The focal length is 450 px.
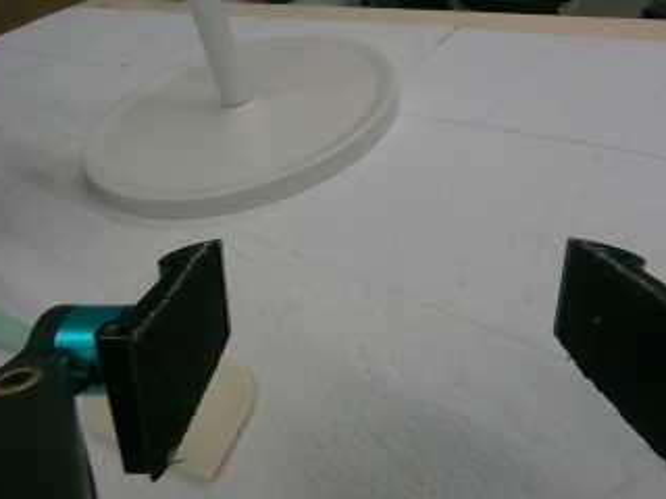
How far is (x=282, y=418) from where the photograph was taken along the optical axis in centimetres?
15.0

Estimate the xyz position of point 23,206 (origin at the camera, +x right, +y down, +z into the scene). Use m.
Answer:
(-0.184, -0.025, 0.272)

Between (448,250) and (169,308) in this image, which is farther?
(448,250)

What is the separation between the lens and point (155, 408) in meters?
0.07

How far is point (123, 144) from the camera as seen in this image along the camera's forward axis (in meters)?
0.29

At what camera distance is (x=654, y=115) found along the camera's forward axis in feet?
0.76

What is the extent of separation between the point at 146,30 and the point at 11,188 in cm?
29.0

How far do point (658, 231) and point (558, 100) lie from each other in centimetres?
11.3

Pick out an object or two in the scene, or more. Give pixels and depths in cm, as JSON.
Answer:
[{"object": "blade", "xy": [217, 414], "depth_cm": 15.5}]

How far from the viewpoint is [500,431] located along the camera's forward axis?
0.13 metres

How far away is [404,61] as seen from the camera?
0.33 meters

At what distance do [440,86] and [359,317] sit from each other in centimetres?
18.9

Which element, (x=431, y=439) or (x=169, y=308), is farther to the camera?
(x=431, y=439)

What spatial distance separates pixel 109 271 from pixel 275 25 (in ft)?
1.02

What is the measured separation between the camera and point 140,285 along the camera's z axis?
20.5cm

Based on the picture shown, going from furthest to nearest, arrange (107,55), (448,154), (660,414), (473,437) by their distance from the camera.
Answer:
1. (107,55)
2. (448,154)
3. (473,437)
4. (660,414)

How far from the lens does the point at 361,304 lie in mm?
178

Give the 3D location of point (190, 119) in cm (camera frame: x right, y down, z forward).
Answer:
(-9.3, -8.5, 29.6)
